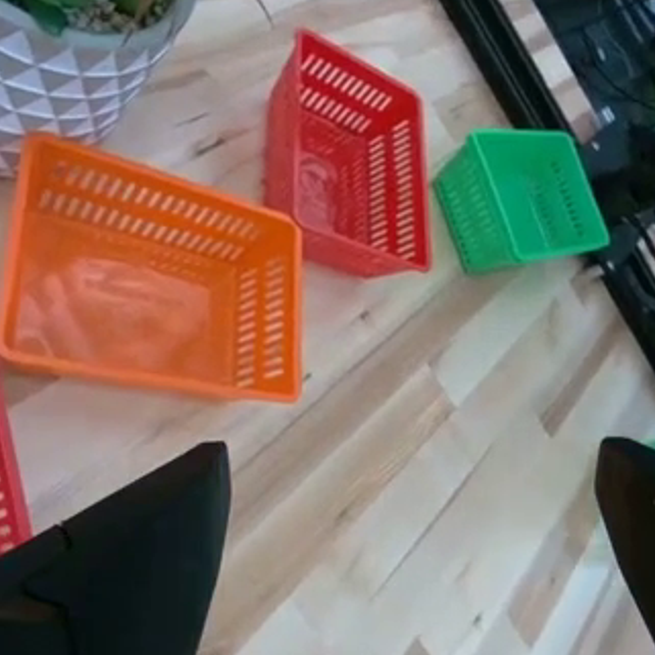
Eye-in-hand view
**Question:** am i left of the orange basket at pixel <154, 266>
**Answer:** no

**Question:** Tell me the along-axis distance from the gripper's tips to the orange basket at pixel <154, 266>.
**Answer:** about 29.1 cm

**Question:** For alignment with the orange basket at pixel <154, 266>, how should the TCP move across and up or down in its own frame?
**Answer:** left by 13.0 cm; down by 2.9 cm

